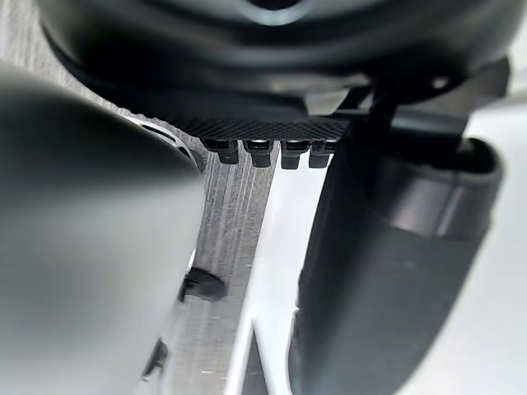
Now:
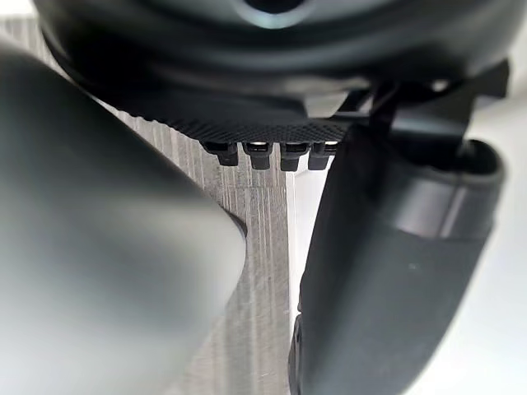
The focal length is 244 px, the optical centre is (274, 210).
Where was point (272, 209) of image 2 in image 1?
hidden
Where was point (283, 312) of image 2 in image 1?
[248, 255]
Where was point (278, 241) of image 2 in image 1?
[261, 185]
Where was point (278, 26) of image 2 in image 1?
moved
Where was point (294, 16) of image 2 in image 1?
moved
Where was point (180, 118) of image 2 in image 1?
on the gripper
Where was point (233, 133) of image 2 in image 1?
on the gripper
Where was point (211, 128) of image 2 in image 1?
on the gripper
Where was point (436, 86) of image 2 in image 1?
moved
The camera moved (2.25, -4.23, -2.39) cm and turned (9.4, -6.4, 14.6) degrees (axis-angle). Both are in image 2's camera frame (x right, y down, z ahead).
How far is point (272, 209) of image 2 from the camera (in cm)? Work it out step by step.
In image 1: hidden, so can't triangulate
Depth ≈ 64.5 cm
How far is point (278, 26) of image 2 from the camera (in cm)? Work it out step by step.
In image 1: it moved, so can't triangulate
Depth ≈ 4.1 cm
